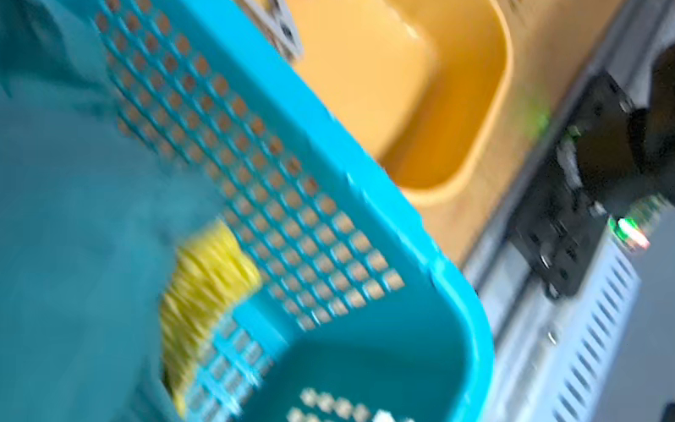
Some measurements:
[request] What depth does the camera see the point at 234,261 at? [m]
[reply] Approximately 0.235 metres.
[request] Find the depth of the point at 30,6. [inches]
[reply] 7.1 inches.
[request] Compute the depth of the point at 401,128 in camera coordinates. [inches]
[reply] Somewhere near 14.7 inches.
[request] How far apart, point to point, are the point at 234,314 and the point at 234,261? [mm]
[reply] That's roughly 70 millimetres.
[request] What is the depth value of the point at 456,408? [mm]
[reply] Roughly 235 millimetres from the viewpoint.
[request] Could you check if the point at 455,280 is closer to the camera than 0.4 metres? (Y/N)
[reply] Y
